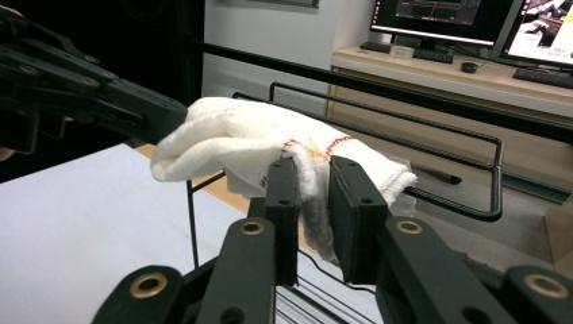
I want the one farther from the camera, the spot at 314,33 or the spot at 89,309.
Farther: the spot at 314,33
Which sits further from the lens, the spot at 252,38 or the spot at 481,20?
The spot at 252,38, by depth.
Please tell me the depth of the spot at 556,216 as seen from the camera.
Estimated at 1.46 m.
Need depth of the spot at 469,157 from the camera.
Maybe 1.23 m.
